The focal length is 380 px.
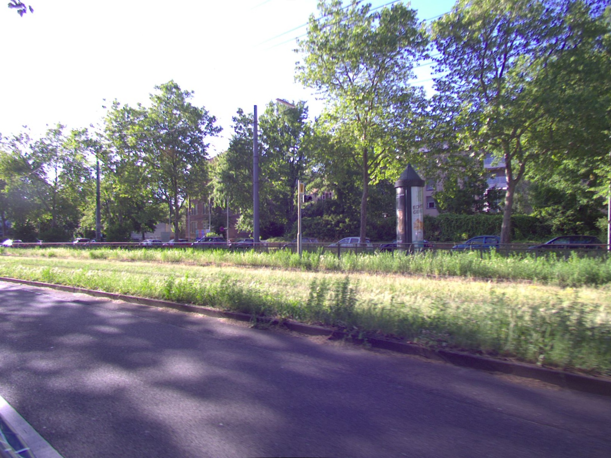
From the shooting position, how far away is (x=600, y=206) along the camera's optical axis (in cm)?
3443

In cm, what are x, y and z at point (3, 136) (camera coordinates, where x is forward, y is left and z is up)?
(5431, 4418, 1324)

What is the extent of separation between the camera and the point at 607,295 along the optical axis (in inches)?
302

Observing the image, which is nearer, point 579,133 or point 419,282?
point 419,282

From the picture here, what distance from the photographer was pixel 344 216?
4364cm

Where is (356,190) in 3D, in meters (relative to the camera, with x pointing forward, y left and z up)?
(45.17, -5.99, 4.42)

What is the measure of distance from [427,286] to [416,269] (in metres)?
2.83

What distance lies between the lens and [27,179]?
50825 mm

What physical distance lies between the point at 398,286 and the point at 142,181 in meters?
35.6

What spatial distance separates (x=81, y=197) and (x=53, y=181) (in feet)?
17.1

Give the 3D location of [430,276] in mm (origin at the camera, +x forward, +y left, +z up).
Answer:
(11127, -3612, -1349)

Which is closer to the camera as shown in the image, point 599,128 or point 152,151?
point 599,128

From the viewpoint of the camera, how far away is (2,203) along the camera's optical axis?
61.7 meters

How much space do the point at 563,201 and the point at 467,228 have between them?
28.1ft

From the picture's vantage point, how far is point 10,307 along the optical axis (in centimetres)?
782

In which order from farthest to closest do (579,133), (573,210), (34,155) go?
(34,155) > (573,210) > (579,133)

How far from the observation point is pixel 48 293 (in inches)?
376

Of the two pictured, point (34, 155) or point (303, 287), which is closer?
point (303, 287)

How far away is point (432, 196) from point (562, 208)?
51.8ft

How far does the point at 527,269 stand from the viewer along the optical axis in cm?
1009

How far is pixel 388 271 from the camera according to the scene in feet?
39.9

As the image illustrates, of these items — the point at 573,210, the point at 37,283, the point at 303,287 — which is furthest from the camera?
the point at 573,210

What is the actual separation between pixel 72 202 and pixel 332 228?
37.9 m
